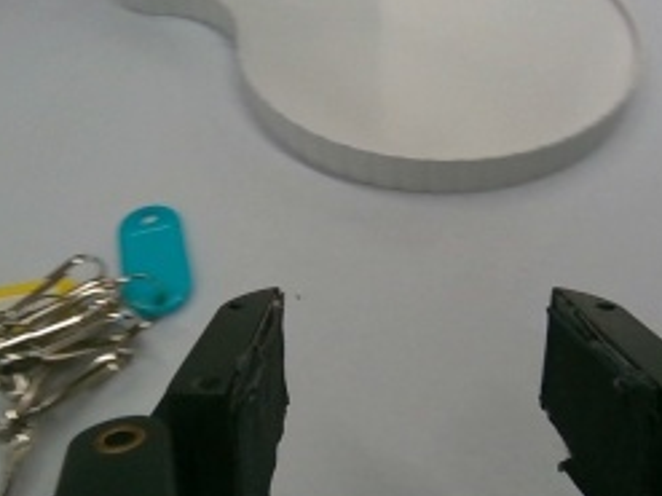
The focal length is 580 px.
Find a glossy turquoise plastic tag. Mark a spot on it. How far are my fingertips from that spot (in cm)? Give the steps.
Where the fingertips would meet: at (412, 333), depth ≈ 11.2 cm
Glossy turquoise plastic tag: at (154, 258), depth ≈ 19.5 cm
Forward = object depth − fingertip depth = 19.5 − 11.2 = 8.3 cm
Right of the fingertips ≈ -8.0 cm
Down from the fingertips ≈ -2.0 cm
Straight-line distance = √(forward² + right² + down²) = √(8.3² + (-8.0)² + (-2.0)²) = 11.7 cm
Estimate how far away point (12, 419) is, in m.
0.15
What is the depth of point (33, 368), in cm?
16.1
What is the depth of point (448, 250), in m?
0.20
